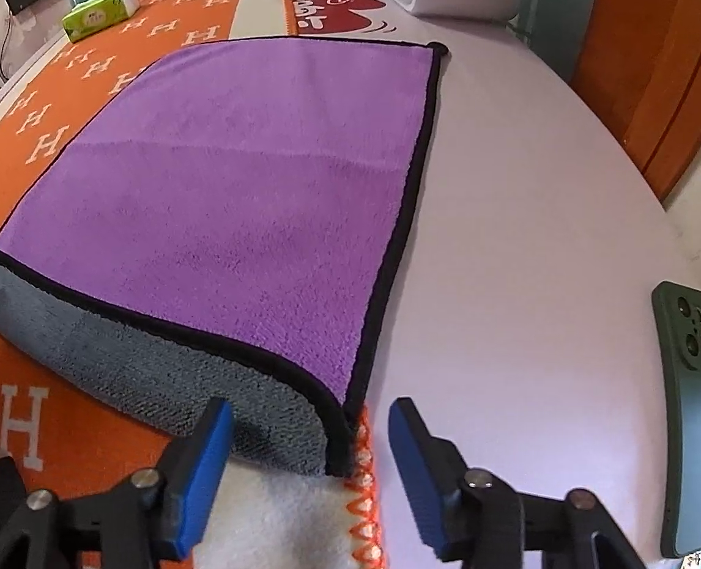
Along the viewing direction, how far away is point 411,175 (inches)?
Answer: 8.0
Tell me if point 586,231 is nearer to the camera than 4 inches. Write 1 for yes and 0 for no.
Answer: 0
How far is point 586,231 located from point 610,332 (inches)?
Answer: 2.5
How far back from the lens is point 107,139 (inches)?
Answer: 9.3
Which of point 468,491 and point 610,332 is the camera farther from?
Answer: point 610,332
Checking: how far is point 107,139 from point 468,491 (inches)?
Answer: 12.5
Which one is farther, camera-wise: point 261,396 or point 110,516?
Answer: point 261,396
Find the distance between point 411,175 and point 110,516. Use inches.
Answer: 7.9
